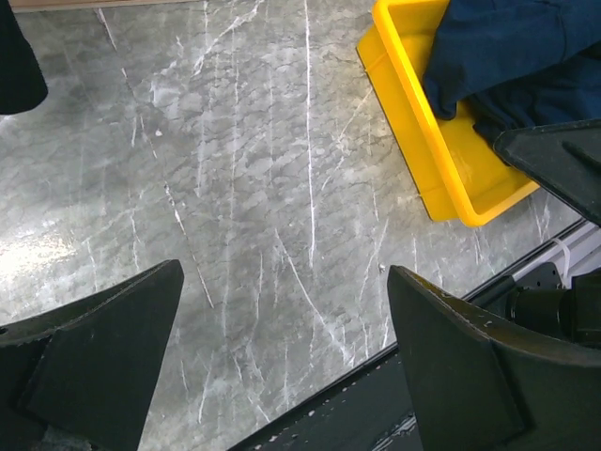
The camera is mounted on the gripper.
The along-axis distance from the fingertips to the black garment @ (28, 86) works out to 2.6in.
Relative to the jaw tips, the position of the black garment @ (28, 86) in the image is higher.
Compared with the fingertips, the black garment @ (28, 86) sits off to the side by 4.5in to the left.
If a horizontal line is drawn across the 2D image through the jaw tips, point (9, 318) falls below it.
